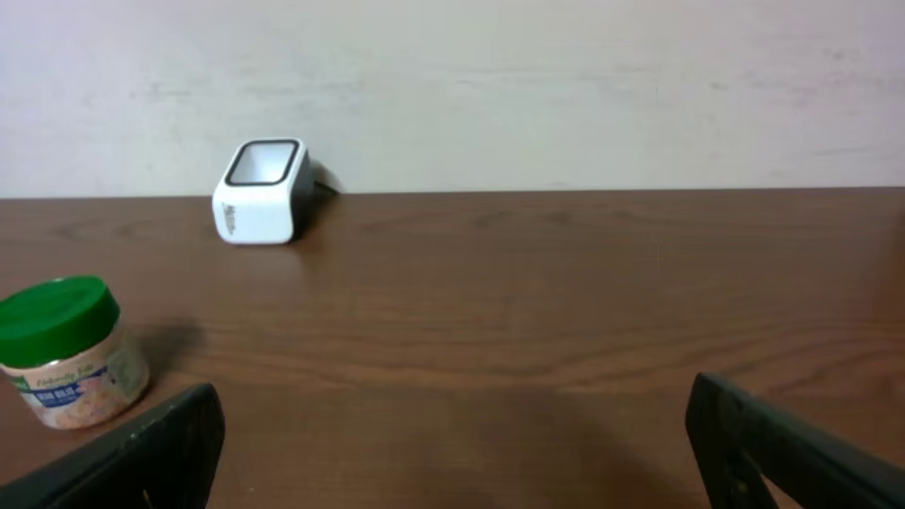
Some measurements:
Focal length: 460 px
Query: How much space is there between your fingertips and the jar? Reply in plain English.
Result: About 0.295 m from the jar.
